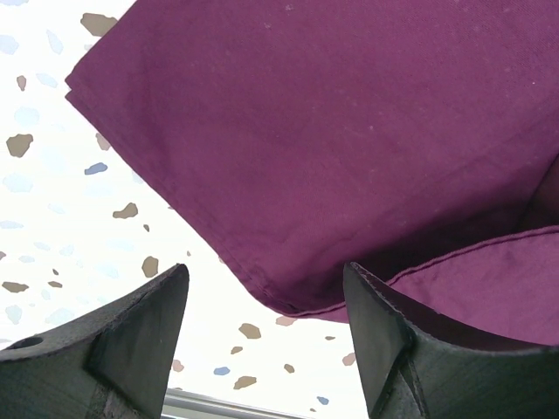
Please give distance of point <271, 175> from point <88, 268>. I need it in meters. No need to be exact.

Approximately 0.16 m.

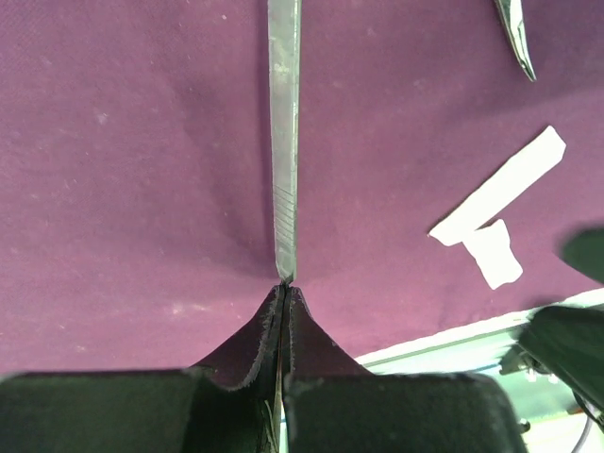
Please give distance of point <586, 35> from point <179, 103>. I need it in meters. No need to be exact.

Approximately 0.14 m.

